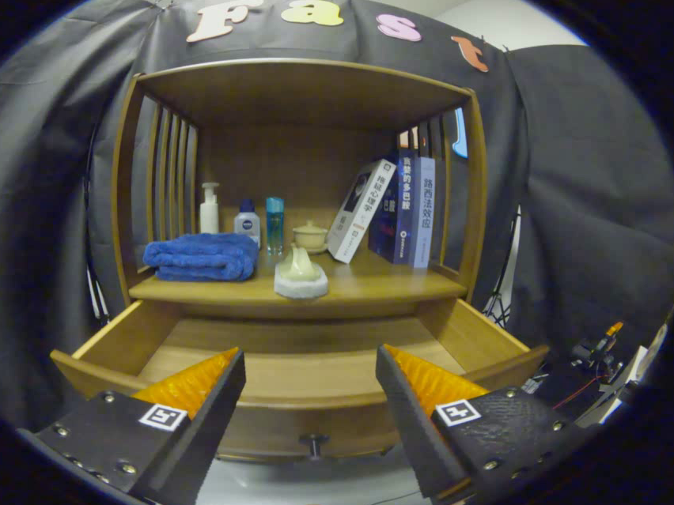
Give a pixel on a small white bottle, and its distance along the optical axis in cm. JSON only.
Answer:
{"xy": [246, 223], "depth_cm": 55.8}

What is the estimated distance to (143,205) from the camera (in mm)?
570

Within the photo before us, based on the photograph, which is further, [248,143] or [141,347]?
[248,143]

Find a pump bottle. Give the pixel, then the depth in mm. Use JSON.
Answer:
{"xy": [209, 208], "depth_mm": 533}

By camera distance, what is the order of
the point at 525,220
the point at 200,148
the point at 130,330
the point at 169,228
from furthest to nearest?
the point at 525,220 > the point at 200,148 > the point at 169,228 > the point at 130,330

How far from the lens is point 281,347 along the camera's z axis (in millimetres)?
387

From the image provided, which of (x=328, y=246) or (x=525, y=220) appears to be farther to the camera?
(x=525, y=220)

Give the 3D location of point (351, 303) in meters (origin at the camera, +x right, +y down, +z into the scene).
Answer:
(0.020, 0.078, 0.343)

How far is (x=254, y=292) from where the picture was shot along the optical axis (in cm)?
33.7

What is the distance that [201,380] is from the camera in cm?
9.4

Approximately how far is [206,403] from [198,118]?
61.8 centimetres

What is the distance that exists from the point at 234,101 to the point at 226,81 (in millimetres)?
95

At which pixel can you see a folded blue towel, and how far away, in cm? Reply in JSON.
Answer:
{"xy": [202, 258], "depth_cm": 34.4}

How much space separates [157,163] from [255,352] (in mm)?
431

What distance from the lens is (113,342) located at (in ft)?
0.68

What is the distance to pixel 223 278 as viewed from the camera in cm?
36.2

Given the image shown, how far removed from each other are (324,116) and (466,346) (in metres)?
0.59

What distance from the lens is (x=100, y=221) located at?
1.638 feet

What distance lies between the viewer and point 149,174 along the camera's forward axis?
0.33 metres

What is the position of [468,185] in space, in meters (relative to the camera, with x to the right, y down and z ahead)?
(0.221, -0.126, 0.378)

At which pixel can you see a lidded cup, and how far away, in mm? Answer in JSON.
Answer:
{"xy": [310, 236], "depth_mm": 555}

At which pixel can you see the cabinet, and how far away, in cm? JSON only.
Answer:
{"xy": [307, 85], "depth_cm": 34.5}
